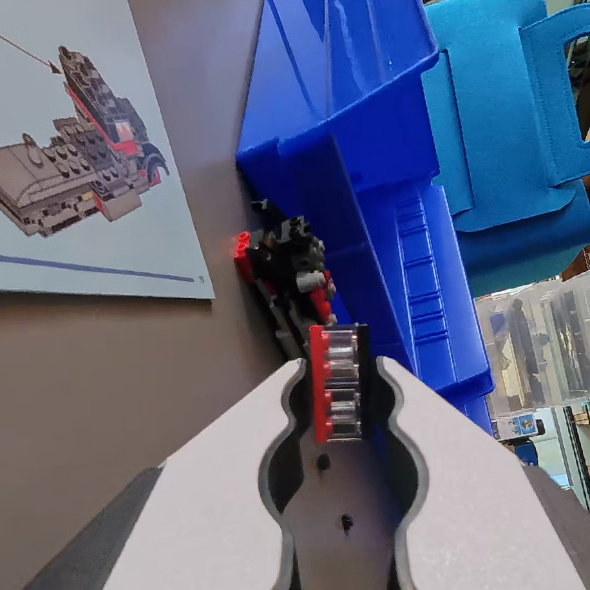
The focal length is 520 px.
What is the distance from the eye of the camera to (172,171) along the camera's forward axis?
0.204 metres

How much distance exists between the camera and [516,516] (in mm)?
74

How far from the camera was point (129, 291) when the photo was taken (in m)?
0.150

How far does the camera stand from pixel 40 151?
0.138 meters

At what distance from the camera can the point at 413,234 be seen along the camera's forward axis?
0.499 meters

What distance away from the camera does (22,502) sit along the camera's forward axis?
0.313 ft

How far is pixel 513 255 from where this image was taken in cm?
61.9

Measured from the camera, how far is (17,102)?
13.6 cm

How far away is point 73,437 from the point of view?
113 mm
